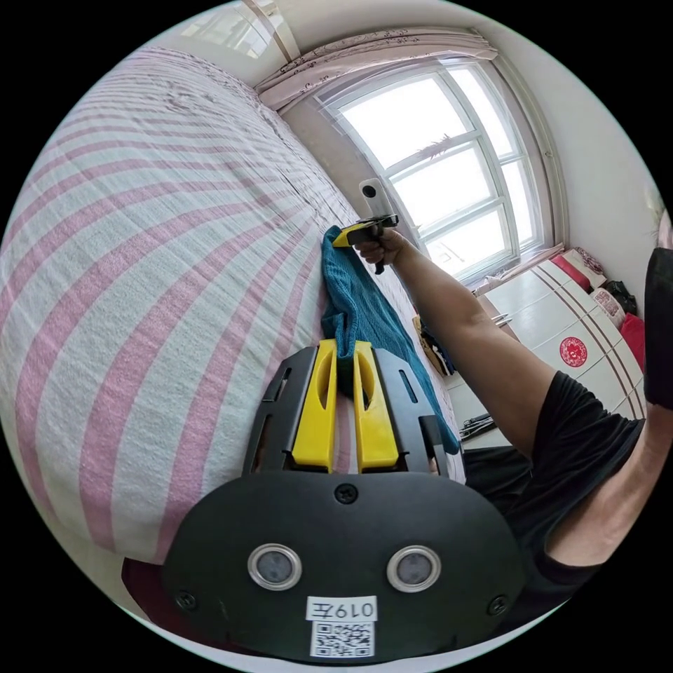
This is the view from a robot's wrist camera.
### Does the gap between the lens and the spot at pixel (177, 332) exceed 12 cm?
Nope

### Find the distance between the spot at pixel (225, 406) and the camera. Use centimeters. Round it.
Roughly 9 cm

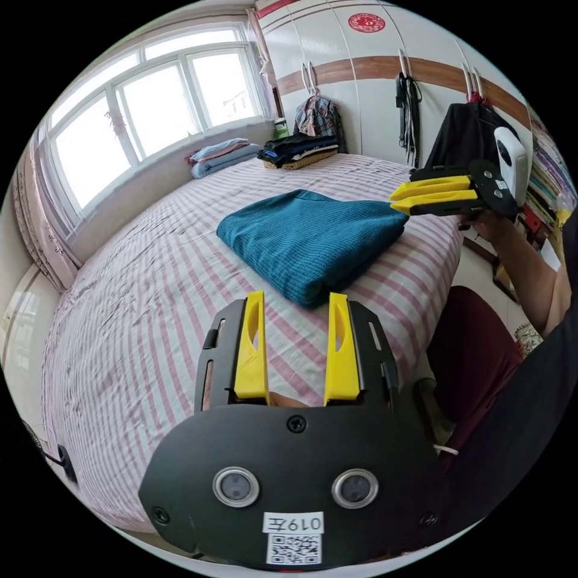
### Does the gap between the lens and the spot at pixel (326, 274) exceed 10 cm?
Yep

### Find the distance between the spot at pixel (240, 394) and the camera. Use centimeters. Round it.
Roughly 6 cm

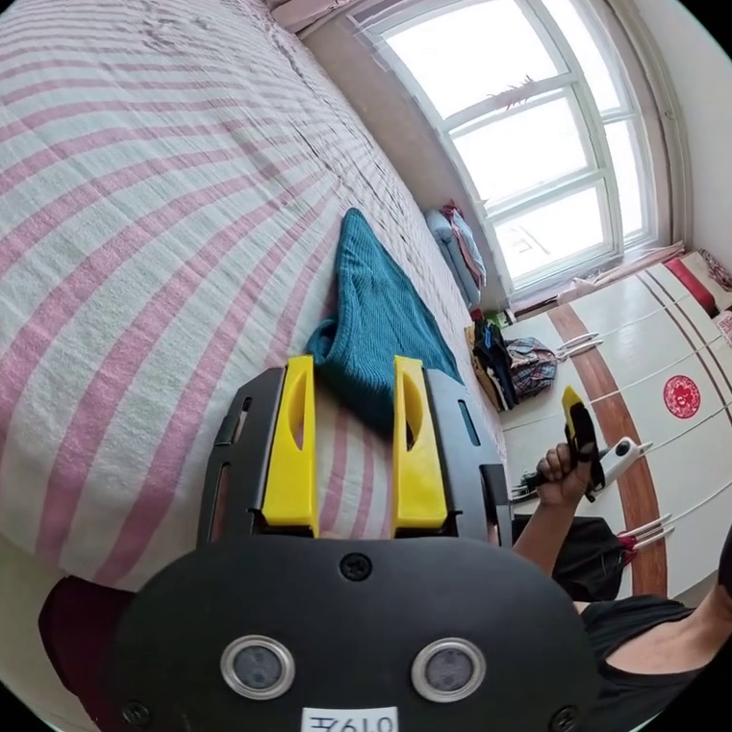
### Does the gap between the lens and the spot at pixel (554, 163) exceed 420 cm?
Nope

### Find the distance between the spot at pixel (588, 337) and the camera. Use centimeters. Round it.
Roughly 191 cm

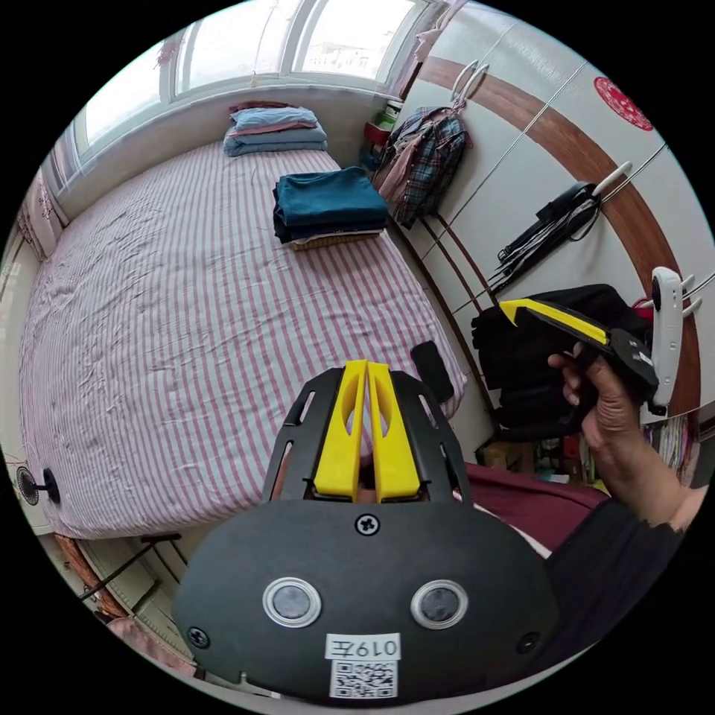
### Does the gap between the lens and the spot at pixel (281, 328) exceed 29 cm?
Yep

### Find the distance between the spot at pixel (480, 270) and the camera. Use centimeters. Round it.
Roughly 106 cm

